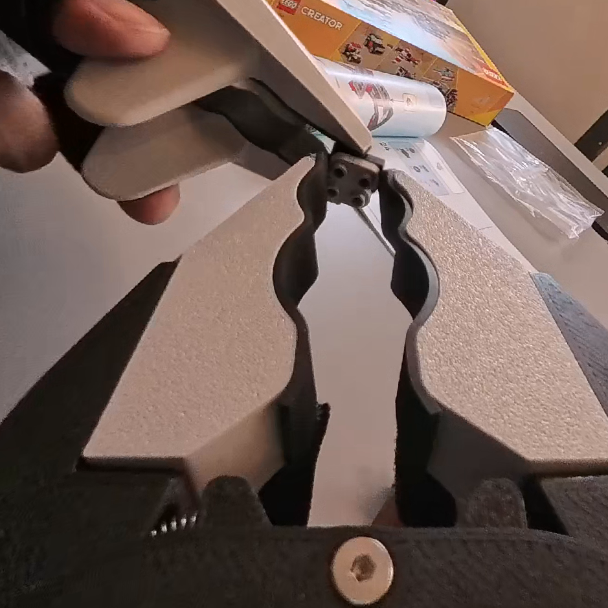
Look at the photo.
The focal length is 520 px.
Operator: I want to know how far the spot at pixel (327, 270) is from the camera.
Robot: 10.5 inches or so.
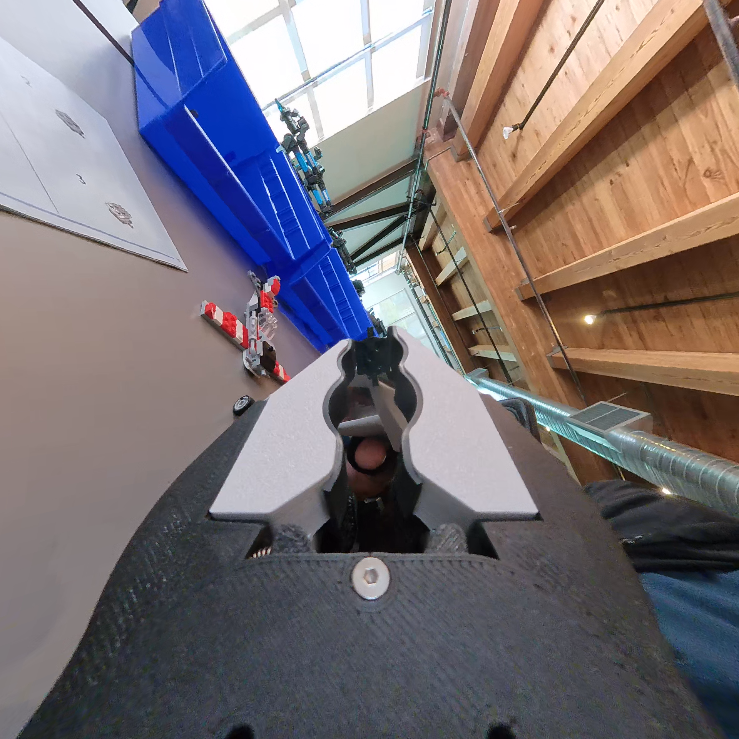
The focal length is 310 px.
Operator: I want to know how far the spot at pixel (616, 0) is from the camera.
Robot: 87.2 inches or so.
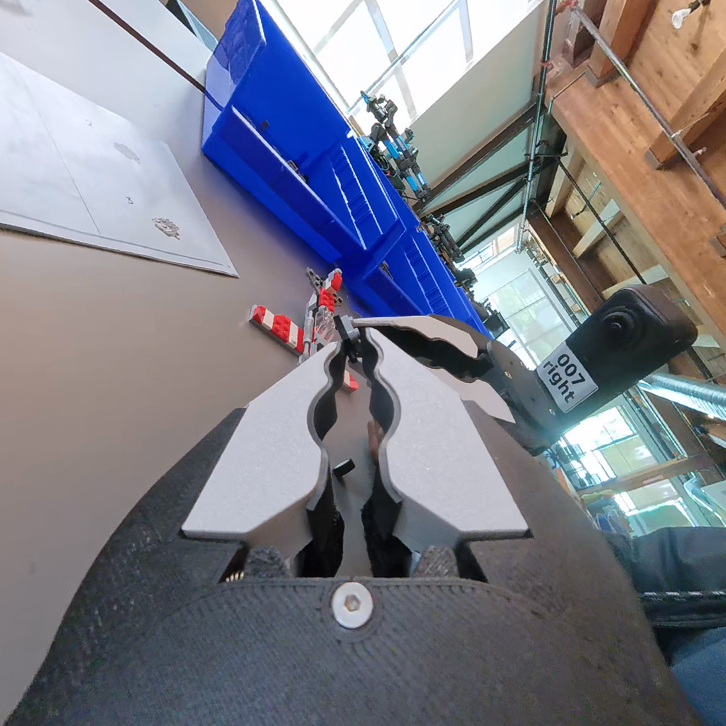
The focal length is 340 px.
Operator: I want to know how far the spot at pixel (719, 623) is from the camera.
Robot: 9.7 inches or so.
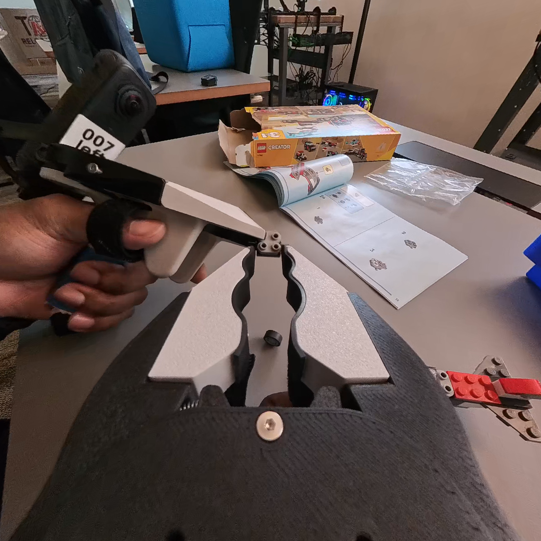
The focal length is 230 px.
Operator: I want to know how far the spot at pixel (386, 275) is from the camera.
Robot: 9.4 inches or so.
